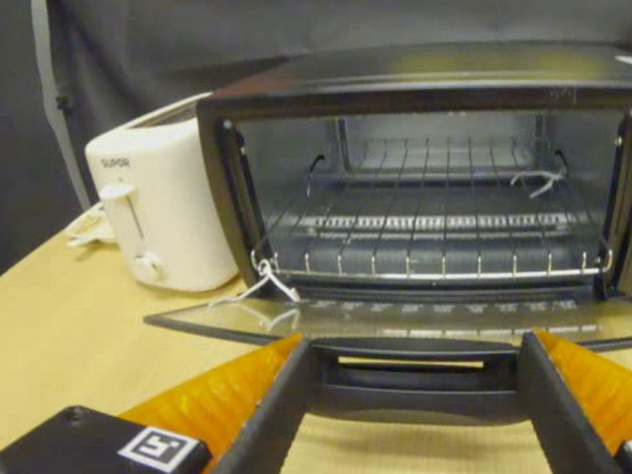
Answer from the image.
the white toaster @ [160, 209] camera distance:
319mm
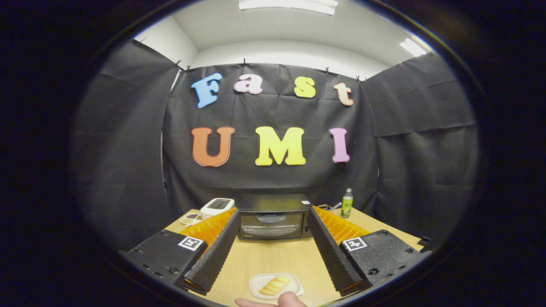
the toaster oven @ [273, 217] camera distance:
454mm
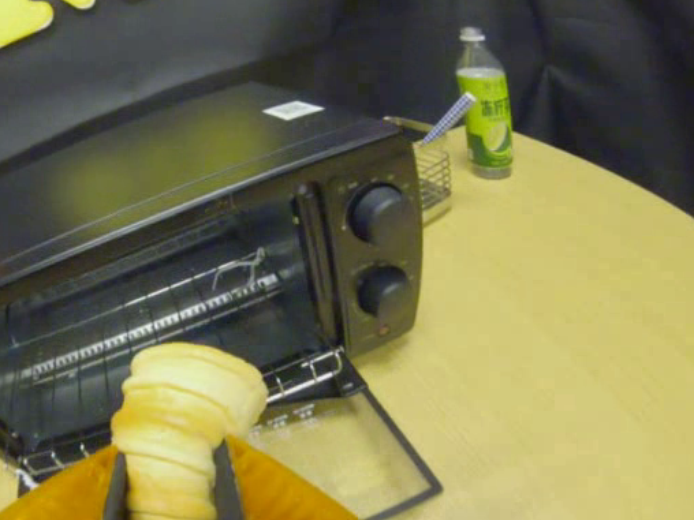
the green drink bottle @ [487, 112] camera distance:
466mm
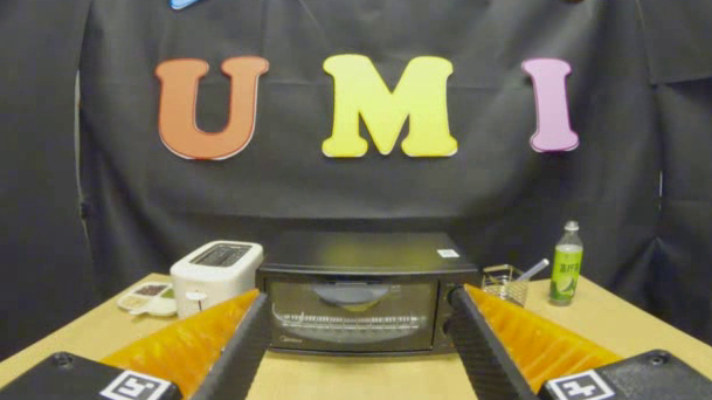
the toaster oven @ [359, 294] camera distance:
507mm
